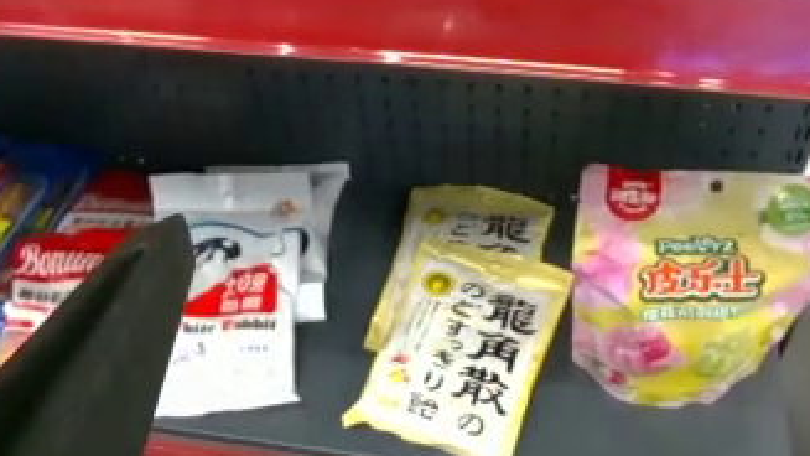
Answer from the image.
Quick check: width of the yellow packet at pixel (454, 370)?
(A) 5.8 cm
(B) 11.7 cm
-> B
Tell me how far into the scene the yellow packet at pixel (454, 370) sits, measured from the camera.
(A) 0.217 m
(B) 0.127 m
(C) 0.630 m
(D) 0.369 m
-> C
